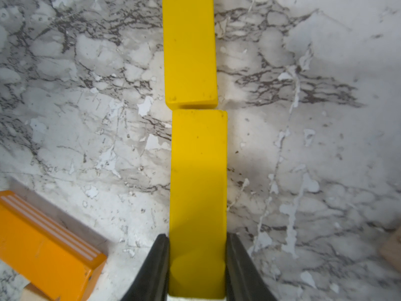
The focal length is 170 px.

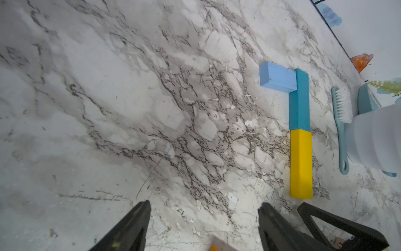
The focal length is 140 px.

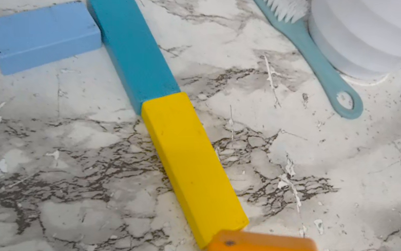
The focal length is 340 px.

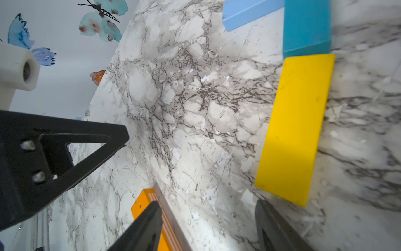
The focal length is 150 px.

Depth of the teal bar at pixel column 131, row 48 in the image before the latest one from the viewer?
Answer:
Approx. 0.238 m
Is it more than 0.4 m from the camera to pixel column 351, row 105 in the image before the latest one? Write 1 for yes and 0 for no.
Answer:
0
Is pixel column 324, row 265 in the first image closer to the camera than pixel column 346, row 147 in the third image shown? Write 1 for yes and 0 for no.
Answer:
1
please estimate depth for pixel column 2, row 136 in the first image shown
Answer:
Approx. 0.117 m
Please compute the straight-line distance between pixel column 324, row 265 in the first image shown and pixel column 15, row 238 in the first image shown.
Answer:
Approx. 0.181 m
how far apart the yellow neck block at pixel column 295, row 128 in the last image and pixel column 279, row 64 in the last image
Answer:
Approx. 0.059 m
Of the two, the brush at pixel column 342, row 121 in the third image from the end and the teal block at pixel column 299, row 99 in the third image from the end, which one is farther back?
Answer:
The brush
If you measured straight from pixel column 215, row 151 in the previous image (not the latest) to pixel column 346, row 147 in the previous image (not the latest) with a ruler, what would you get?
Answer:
Approx. 0.105 m
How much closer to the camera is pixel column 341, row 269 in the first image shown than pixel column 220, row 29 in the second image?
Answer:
0.085 m
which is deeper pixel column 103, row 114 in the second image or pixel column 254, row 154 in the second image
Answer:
Pixel column 254, row 154 in the second image
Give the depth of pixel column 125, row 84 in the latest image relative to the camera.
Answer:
Approx. 0.293 m
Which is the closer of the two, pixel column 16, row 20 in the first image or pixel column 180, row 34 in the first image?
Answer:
Pixel column 180, row 34 in the first image
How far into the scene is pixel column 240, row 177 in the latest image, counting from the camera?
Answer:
Approx. 0.117 m
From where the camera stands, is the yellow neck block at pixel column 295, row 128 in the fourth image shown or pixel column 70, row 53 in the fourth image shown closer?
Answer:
The yellow neck block at pixel column 295, row 128 in the fourth image shown
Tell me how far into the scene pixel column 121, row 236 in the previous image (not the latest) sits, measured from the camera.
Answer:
Approx. 0.194 m
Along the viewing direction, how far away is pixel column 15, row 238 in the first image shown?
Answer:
Approx. 0.098 m
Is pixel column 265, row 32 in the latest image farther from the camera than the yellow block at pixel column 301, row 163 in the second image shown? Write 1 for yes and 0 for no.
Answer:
0
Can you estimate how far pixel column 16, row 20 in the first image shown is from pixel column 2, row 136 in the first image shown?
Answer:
Approx. 0.082 m
